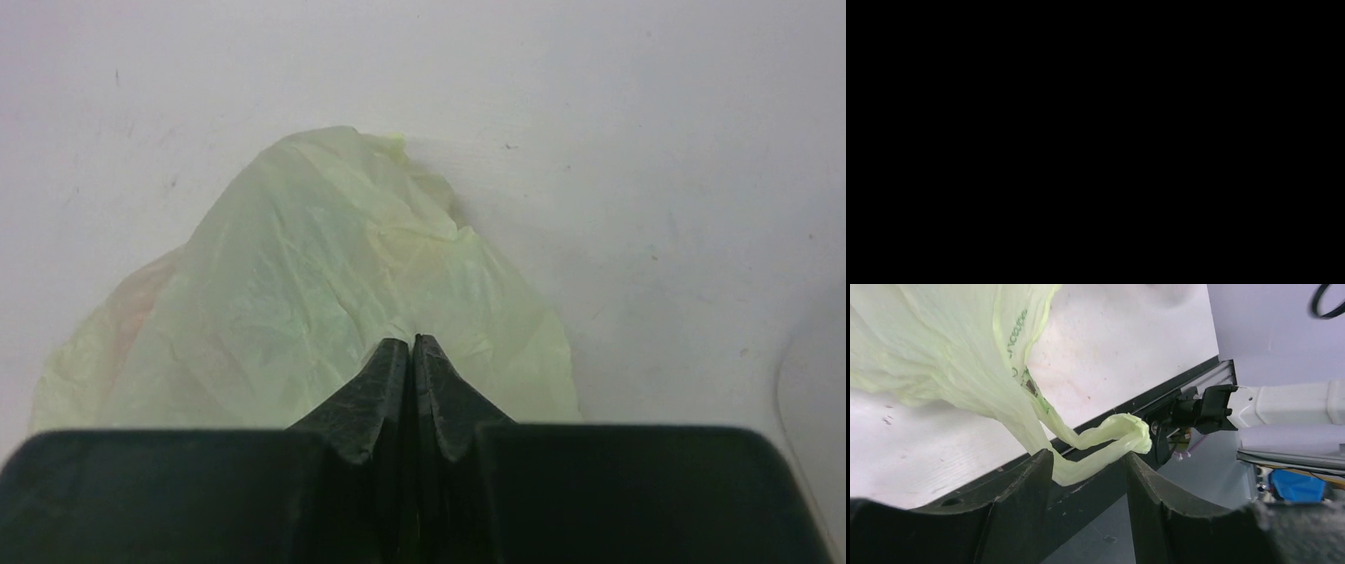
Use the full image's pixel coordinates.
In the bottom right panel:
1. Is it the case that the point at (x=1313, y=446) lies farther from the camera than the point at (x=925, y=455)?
yes
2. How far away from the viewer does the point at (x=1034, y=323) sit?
I'd say 27.5 centimetres.
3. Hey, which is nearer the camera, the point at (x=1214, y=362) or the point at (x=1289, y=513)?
It looks like the point at (x=1289, y=513) is nearer.
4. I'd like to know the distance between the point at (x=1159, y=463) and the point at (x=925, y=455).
roughly 43.1 centimetres
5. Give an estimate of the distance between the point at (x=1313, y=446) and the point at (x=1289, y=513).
85.9 centimetres
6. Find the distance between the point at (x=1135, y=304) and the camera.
I'd say 50.3 centimetres.
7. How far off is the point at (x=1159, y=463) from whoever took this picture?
Estimated at 55.5 centimetres.
